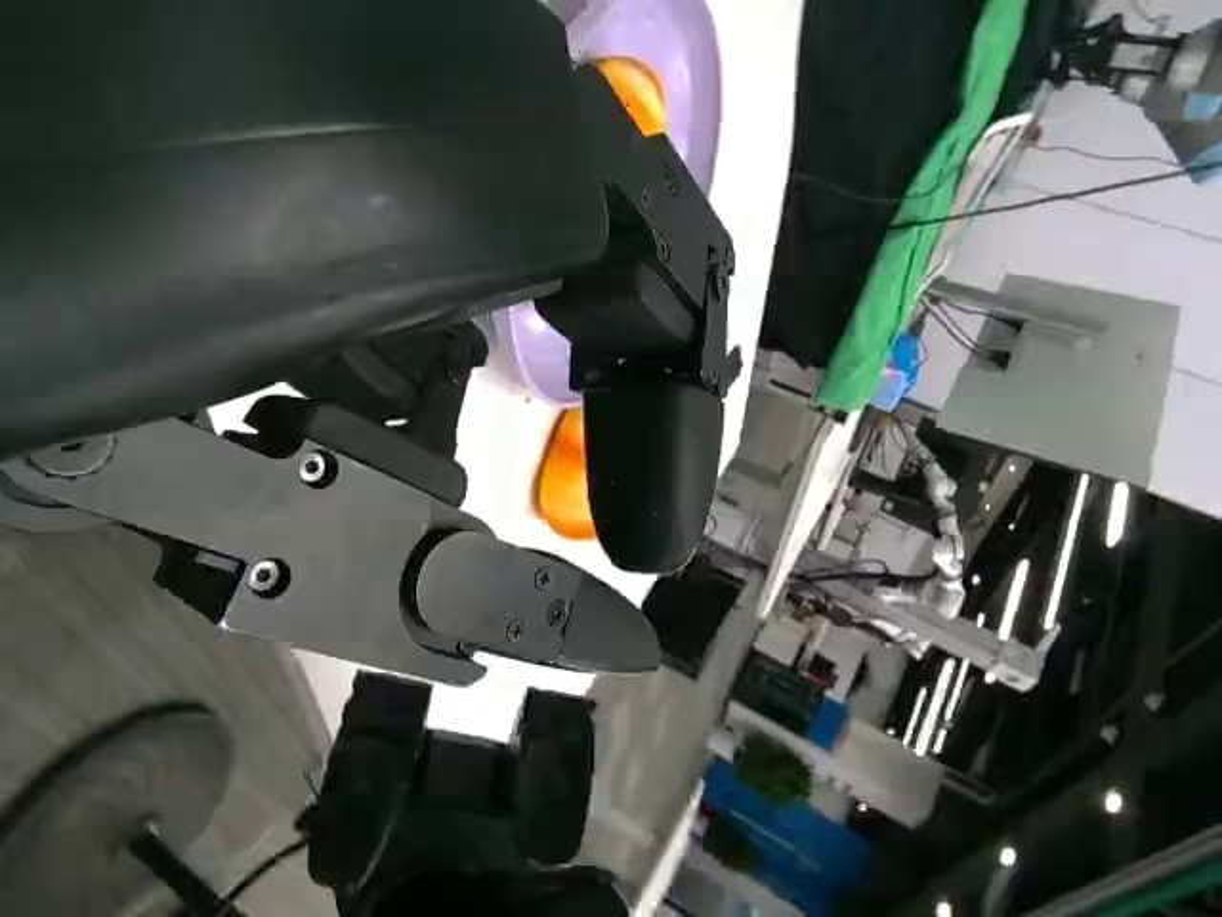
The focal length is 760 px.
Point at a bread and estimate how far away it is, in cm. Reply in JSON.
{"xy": [558, 480], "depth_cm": 43.8}
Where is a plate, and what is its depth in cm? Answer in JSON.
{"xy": [692, 79], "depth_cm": 38.9}
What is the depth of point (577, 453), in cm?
44.1
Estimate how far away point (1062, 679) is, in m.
4.588
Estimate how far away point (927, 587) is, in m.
2.571
